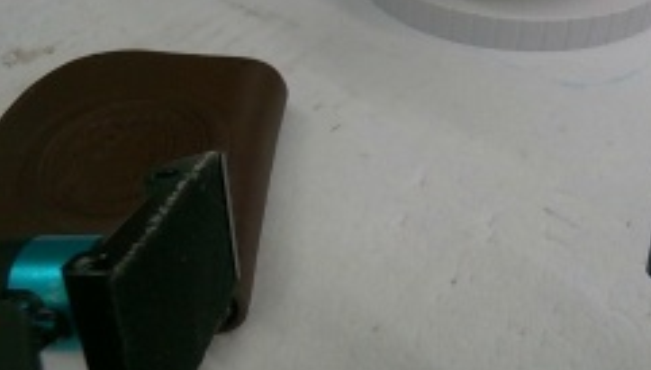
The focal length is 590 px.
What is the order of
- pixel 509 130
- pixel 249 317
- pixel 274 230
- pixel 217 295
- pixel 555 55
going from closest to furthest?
1. pixel 217 295
2. pixel 249 317
3. pixel 274 230
4. pixel 509 130
5. pixel 555 55

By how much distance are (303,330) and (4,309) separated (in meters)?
0.100

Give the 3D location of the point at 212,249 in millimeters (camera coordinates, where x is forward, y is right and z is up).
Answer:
(107, -20, -12)

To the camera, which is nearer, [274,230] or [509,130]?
[274,230]

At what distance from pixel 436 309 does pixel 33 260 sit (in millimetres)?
111

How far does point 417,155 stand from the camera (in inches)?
8.36

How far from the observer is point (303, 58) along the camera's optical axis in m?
0.258

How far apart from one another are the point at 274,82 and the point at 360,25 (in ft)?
0.258

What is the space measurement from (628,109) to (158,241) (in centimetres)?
20.0

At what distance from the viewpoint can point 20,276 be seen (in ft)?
0.282

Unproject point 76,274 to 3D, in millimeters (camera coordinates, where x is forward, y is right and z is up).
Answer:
(74, -30, -11)

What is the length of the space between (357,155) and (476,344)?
85mm

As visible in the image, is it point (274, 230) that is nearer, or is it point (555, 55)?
point (274, 230)

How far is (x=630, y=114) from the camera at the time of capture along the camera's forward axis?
0.218 metres

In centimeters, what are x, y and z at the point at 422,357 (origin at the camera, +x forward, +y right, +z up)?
(15.7, 2.7, -4.8)

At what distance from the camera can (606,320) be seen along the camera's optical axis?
6.24 inches

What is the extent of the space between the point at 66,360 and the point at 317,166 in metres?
0.099

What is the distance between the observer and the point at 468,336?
6.29 inches

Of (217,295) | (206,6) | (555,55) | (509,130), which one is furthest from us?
(206,6)

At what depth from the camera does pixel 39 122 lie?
0.199m

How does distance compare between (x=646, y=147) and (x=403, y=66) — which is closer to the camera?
(x=646, y=147)

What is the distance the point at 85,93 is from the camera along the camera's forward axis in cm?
20.7

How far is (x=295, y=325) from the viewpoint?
0.549ft
